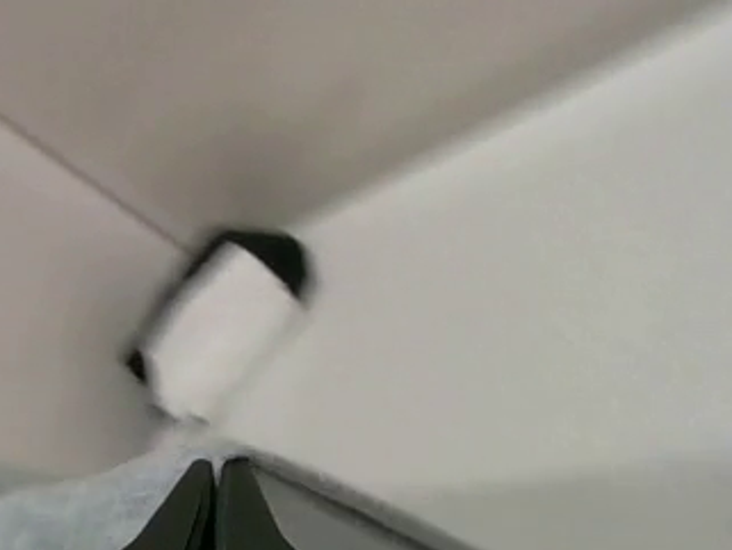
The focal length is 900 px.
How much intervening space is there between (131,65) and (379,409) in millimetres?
431

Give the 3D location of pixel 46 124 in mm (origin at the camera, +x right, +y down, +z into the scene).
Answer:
(-356, -169, 984)

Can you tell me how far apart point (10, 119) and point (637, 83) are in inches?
26.08

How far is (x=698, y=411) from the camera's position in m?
0.514

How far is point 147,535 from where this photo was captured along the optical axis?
10.4 cm

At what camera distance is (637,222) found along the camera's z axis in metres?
0.626

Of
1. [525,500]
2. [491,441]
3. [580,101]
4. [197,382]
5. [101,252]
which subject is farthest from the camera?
[101,252]

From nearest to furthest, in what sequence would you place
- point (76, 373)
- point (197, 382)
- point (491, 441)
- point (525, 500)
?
1. point (525, 500)
2. point (491, 441)
3. point (197, 382)
4. point (76, 373)

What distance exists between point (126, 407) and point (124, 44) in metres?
0.415

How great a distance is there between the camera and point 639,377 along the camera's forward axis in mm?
555

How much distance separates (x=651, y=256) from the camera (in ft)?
1.968

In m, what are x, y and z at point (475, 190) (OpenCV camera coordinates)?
(0.088, -0.068, 0.772)

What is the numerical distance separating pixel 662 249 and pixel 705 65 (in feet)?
0.497

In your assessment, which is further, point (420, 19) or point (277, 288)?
point (277, 288)

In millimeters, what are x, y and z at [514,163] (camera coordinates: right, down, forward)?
(117, -89, 759)

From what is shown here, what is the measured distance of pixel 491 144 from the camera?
0.794 metres

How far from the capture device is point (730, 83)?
25.09 inches

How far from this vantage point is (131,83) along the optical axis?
0.902 m

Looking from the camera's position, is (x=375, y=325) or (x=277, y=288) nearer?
(x=375, y=325)

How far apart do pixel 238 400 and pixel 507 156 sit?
1.104 feet

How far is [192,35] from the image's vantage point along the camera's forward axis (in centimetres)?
83.5

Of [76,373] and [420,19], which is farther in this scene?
[76,373]

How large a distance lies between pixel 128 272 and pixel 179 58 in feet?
1.080
